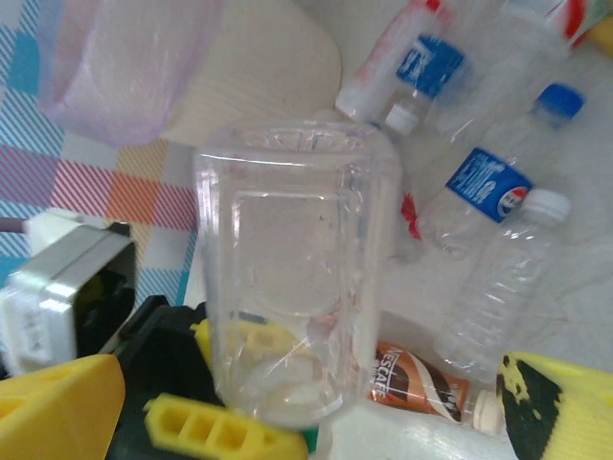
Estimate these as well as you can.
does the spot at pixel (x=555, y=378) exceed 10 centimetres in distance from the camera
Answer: No
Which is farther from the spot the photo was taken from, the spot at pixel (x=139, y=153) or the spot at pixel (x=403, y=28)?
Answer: The spot at pixel (x=139, y=153)
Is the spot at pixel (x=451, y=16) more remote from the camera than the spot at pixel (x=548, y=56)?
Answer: Yes
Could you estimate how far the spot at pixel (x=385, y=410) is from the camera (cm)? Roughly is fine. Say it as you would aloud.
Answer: Forty centimetres
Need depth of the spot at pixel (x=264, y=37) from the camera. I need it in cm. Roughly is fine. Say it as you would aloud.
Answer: Forty-two centimetres
